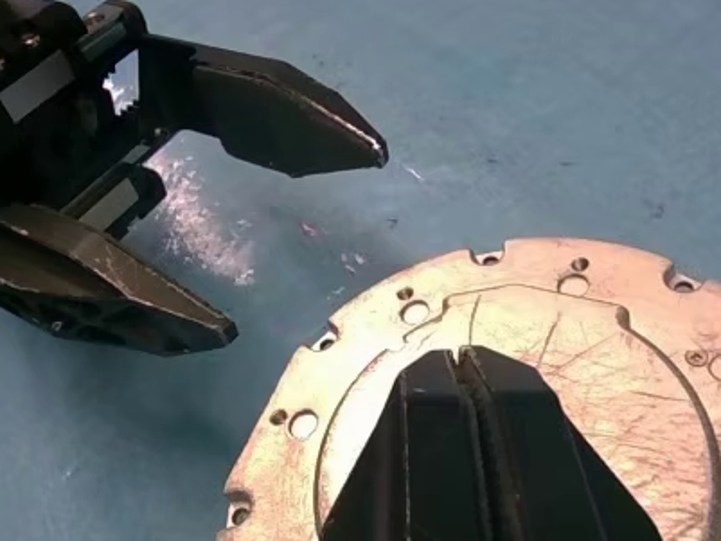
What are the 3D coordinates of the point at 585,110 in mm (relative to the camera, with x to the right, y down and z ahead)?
(65, -46, 206)

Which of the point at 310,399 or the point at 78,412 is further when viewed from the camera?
the point at 78,412

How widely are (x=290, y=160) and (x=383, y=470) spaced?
0.386 feet

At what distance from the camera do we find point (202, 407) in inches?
7.11

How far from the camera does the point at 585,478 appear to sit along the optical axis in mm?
70

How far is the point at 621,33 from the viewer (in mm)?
223

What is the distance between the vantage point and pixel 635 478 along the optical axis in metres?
0.099

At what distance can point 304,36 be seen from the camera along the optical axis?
282mm

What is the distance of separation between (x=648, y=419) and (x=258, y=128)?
0.371 ft

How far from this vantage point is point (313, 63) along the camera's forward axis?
0.267 meters

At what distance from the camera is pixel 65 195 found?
18.2cm

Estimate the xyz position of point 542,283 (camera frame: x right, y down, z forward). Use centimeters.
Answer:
(3.2, 0.2, 12.6)

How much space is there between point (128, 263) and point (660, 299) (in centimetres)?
9.3

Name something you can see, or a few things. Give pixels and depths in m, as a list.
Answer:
- lid [716,455]: 0.099 m

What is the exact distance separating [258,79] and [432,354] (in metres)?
0.089

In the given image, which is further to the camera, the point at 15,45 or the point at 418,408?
the point at 15,45

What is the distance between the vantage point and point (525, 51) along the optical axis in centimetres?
23.2

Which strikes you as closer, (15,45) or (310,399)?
(310,399)
